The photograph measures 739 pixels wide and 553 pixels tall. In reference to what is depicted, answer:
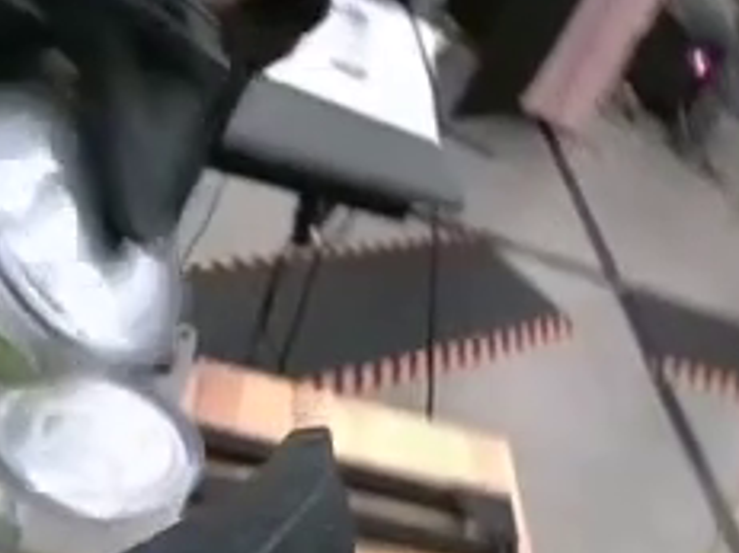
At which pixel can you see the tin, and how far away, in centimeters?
[27,250], 32.2 centimeters

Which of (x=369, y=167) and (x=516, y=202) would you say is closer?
(x=369, y=167)

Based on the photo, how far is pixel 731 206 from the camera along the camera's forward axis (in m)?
4.89

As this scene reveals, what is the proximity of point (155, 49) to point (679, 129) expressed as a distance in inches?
208.09

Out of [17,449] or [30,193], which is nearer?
[30,193]

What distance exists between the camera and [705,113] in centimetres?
528.2

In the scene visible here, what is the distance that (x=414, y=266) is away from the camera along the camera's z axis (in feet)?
10.40

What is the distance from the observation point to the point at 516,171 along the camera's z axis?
416.1cm

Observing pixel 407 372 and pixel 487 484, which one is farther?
pixel 407 372

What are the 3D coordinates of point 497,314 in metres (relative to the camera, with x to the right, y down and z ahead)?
(0.394, 0.117, 3.130)

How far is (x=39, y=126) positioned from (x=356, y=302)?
2.54 metres

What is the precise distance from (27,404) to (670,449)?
269.2cm

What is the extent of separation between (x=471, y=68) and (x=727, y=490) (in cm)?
215.6

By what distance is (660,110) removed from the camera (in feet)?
17.74

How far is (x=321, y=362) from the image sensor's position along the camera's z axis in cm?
260.1

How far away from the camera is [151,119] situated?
0.35 meters

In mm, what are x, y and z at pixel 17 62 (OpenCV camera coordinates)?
(-114, -70, 370)

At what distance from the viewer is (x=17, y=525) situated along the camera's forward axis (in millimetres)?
390
